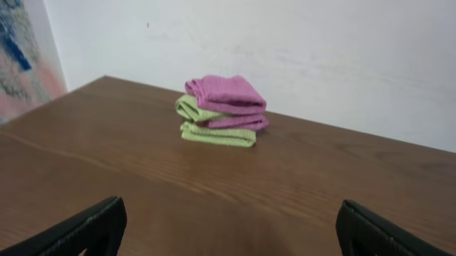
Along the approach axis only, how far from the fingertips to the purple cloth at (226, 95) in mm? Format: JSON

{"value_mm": 372}

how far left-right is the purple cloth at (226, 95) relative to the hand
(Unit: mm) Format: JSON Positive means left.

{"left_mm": 6}

